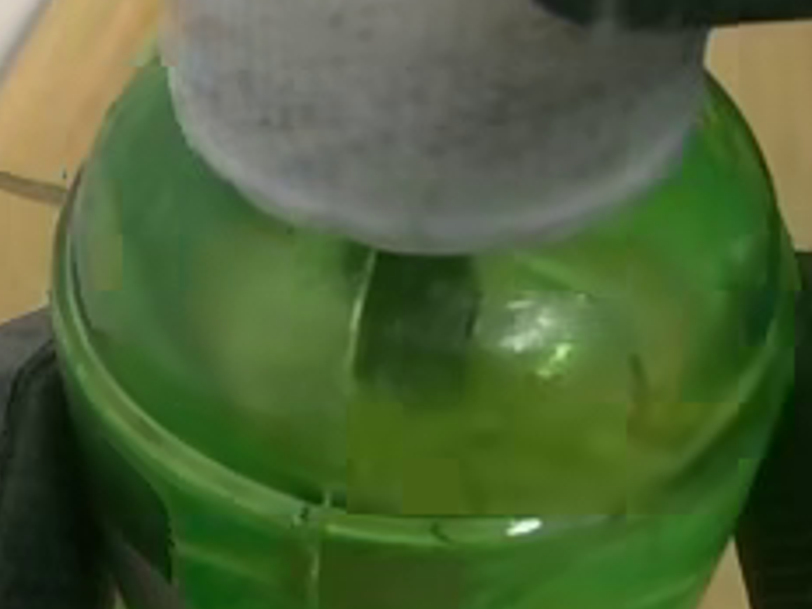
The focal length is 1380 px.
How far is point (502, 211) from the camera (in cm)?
6.1
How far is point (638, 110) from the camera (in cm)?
6.1
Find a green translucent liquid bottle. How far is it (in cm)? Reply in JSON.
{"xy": [418, 498], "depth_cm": 6.8}
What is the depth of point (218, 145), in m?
0.065
